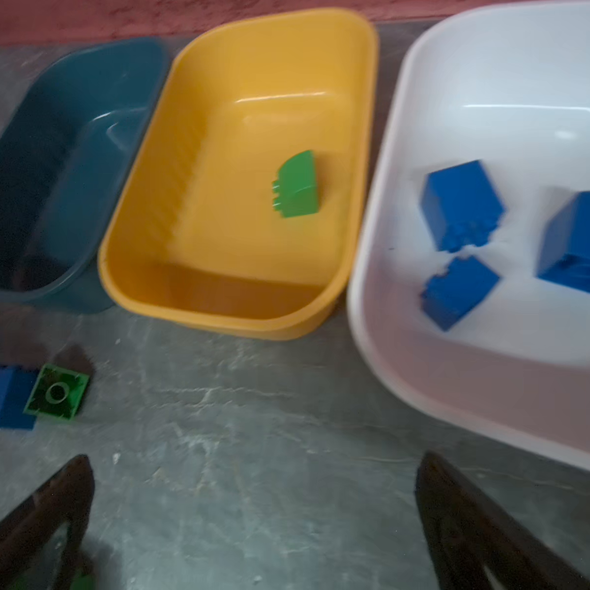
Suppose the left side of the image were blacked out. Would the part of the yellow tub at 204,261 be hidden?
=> yes
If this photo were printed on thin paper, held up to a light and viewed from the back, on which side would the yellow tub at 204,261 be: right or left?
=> right
